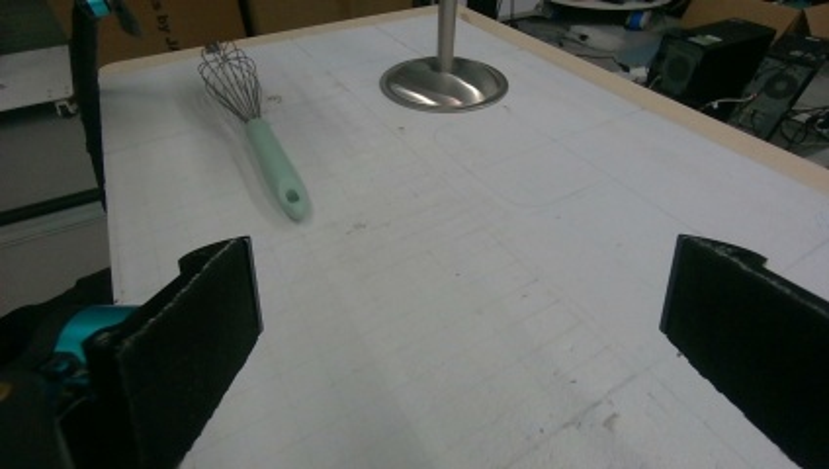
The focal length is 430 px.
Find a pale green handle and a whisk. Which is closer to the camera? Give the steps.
Pale green handle: pixel (286, 186), depth: about 31.9 cm
Whisk: pixel (225, 67), depth: about 53.6 cm
Compare the depths: 31.9 < 53.6
Closer: pale green handle
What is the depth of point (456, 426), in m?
0.208
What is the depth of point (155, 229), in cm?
31.4
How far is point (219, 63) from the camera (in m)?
0.546
